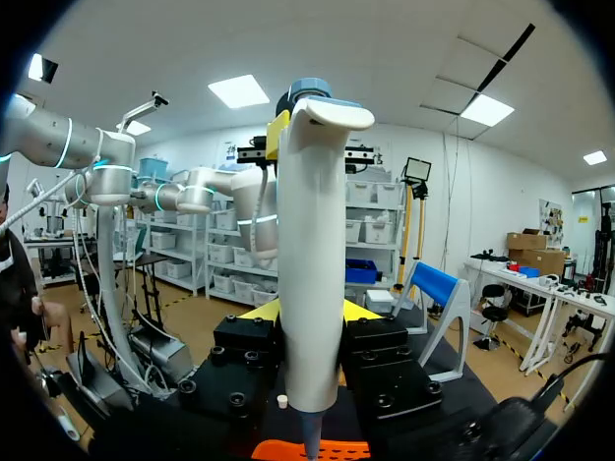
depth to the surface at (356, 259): 8.7 feet.
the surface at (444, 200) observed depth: 8.0 feet.
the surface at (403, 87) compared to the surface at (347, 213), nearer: The surface at (403, 87).
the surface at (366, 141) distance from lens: 8.6 feet.
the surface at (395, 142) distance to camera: 8.3 feet.
